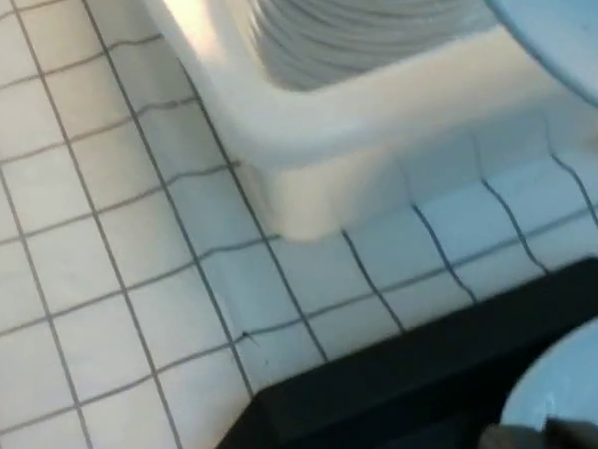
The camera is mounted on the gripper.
Point (x=200, y=78) is at a depth of 34.1 centimetres.
Point (x=446, y=279) is at a depth of 45.4 centimetres.
Point (x=490, y=190) is at a depth of 47.9 centimetres.
Point (x=9, y=158) is at a depth of 47.4 centimetres.
Point (x=219, y=403) is at a depth of 41.6 centimetres.
Point (x=255, y=242) is at a depth of 45.8 centimetres.
Point (x=261, y=292) is at a depth of 44.5 centimetres.
